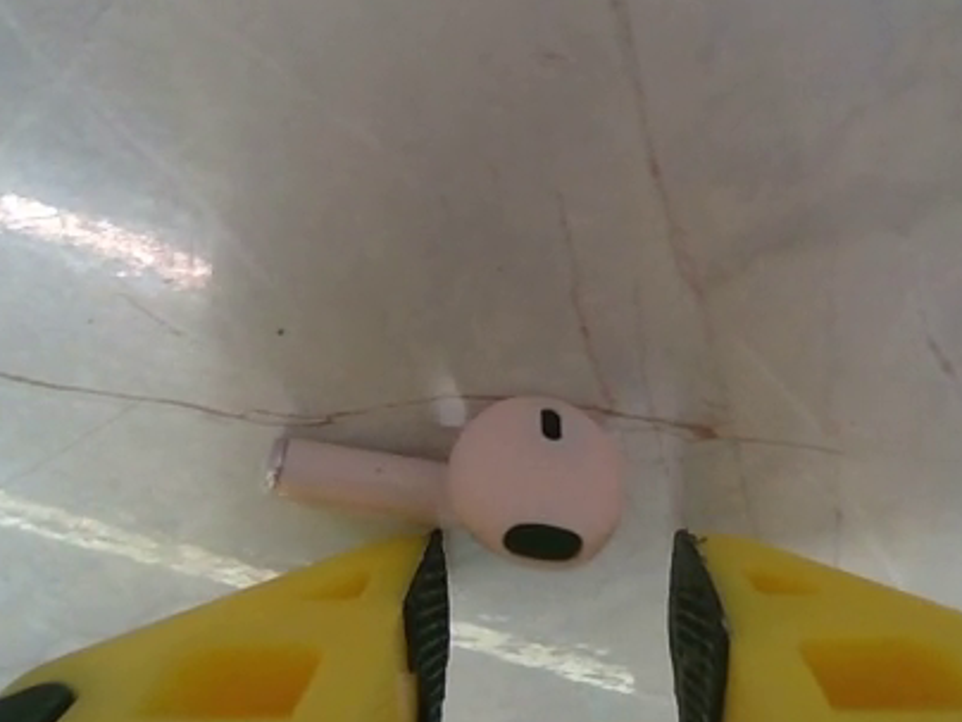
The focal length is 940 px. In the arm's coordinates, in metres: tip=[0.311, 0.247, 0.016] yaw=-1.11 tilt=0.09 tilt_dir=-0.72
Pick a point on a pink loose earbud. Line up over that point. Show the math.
Pink loose earbud: pixel (503, 482)
Spot straight below the gripper: (554, 551)
Offset right in the image: about -0.005 m
Offset up in the image: about 0.016 m
Image right, in the arm's axes = (cos(yaw), sin(yaw)) = (cos(-1.11), sin(-1.11)) = (0.445, -0.896)
Image up, in the arm's axes = (-sin(yaw), cos(yaw)) = (0.896, 0.445)
Move = offset right * image right + offset up * image up = -0.005 * (0.445, -0.896) + 0.016 * (0.896, 0.445) = (0.012, 0.012) m
Goal = tip + move = (0.311, 0.247) + (0.012, 0.012) = (0.323, 0.259) m
Length of the move = sqrt(0.012^2 + 0.012^2) = 0.017 m
Already lined up (within 0.02 m)? 0.017 < 0.02, so yes
